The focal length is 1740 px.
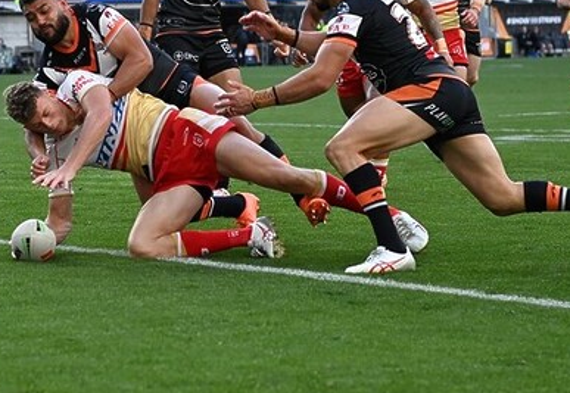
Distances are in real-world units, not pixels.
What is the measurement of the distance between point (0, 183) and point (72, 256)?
500cm

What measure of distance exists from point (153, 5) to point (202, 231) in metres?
3.05

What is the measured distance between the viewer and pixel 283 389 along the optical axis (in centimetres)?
588

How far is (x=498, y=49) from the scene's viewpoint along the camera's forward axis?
2458 inches

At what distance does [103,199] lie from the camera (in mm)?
13051

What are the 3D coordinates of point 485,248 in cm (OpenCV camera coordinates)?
(112, 29, 976)

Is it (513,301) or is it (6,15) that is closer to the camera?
(513,301)

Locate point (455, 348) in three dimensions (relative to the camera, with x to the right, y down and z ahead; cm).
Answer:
(65, 57, 662)

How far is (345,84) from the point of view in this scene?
1261 cm

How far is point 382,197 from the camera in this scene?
8.90 m

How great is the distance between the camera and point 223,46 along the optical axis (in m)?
12.4

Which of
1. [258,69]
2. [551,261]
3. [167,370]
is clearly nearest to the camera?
[167,370]

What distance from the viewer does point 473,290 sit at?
320 inches

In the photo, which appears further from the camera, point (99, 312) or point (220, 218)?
point (220, 218)

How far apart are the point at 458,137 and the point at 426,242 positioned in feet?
2.42

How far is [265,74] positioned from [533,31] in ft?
73.9

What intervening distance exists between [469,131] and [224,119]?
4.45ft

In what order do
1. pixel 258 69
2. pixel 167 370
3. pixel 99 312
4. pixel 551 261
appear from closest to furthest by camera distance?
pixel 167 370, pixel 99 312, pixel 551 261, pixel 258 69

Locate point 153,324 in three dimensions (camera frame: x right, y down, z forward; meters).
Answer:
(-0.54, 0.52, 7.15)

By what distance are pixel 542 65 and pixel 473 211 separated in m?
38.6

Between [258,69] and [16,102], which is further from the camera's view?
[258,69]

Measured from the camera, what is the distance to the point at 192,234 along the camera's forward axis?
9.53 meters

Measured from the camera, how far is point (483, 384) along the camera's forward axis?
19.6 feet
